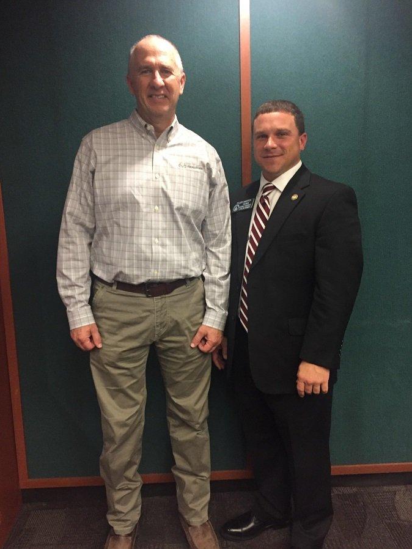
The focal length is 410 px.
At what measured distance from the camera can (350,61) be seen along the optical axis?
1731 millimetres

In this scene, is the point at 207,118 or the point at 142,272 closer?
the point at 142,272

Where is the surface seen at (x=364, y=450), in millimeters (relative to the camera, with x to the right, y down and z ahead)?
(774, 863, 2008)

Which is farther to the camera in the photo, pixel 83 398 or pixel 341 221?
pixel 83 398

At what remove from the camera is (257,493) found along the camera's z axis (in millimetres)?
1749

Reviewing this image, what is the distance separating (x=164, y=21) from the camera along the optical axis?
1.69 m

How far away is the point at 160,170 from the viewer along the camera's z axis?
148 centimetres

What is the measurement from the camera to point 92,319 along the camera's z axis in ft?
4.98

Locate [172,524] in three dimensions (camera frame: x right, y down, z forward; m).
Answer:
(-0.15, 1.10, 1.81)

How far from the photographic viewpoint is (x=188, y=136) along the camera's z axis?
1.58m

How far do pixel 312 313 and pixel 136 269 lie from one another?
25.0 inches

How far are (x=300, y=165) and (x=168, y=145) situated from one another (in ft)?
1.61

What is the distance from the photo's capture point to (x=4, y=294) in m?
1.84

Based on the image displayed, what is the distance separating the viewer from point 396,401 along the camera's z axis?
6.47 ft

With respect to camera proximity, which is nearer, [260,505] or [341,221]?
[341,221]

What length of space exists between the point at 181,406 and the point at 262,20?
5.28 feet

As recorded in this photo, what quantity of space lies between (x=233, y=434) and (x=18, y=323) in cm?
114

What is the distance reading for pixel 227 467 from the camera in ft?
6.59

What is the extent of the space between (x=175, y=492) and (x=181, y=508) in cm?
31

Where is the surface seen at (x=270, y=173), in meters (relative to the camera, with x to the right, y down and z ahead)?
(0.23, -0.37, 1.48)

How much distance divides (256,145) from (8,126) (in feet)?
3.49
